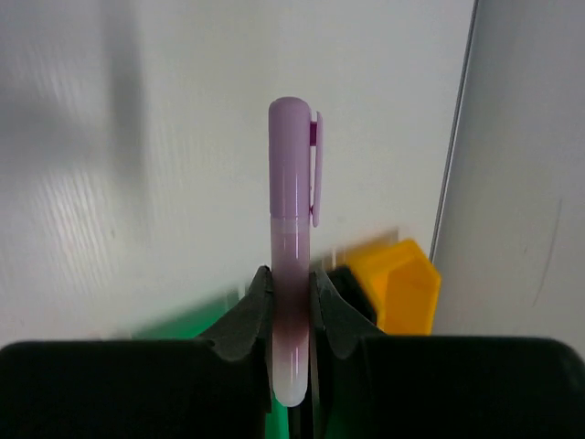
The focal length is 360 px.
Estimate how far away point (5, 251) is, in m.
0.23
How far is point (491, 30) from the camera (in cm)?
50.8
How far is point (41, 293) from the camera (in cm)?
25.4
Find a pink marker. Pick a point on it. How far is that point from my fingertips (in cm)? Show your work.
Where the fingertips would meet: pixel (292, 276), depth ≈ 14.9 cm
Pink marker: pixel (293, 133), depth ≈ 11.4 cm
Forward = object depth − fingertip depth = 11.4 − 14.9 = -3.5 cm
Right of the fingertips ≈ 0.1 cm
Down from the fingertips ≈ -5.0 cm
Total distance = √(forward² + right² + down²) = √((-3.5)² + 0.1² + (-5.0)²) = 6.1 cm
